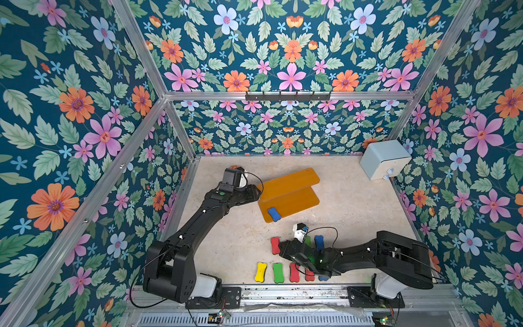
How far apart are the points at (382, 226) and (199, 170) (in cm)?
101.8
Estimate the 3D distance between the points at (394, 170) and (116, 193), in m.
1.25
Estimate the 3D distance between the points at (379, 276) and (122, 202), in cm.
93.2
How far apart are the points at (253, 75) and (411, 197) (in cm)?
97.4
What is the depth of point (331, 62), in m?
0.85
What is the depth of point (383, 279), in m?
0.59
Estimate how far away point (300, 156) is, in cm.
124.4
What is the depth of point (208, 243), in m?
0.89
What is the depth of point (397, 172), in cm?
109.2
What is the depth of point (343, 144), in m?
1.22
